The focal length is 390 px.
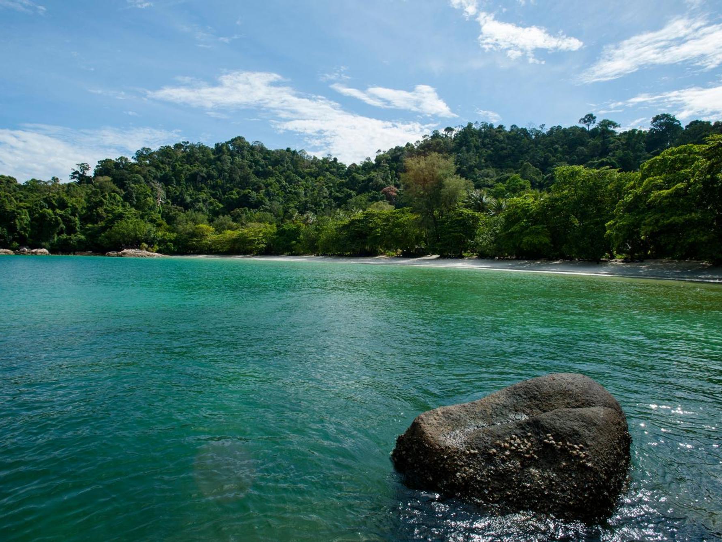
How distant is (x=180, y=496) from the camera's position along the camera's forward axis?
15.7 ft

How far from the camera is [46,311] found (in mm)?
17078

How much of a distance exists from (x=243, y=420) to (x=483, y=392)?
15.7ft

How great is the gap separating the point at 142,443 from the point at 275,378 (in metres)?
3.36

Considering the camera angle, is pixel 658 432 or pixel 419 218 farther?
pixel 419 218

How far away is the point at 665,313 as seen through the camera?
693 inches

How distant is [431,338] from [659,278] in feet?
102

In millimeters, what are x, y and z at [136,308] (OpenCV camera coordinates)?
(-10666, 1799, 18345)

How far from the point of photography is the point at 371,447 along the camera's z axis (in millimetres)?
6011

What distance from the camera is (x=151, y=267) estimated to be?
175 ft

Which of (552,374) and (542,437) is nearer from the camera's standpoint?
(542,437)

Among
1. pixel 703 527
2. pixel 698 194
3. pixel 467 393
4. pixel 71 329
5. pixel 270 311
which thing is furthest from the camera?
pixel 698 194

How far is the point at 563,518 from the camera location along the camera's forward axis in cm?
433

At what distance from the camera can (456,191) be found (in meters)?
63.7

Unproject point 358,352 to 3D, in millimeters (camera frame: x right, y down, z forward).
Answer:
(-72, 2380, 11485)

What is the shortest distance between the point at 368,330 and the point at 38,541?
10.9m

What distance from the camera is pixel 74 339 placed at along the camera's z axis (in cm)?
1236

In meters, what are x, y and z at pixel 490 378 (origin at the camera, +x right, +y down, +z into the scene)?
(2.96, 2.47, 9.02)

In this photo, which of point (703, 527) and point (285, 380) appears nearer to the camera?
point (703, 527)

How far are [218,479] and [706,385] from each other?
33.3 feet

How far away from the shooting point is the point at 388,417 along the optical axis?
7073 millimetres

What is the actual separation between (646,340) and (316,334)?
10.9m

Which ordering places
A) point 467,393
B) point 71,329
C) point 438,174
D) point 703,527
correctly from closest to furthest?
point 703,527 < point 467,393 < point 71,329 < point 438,174
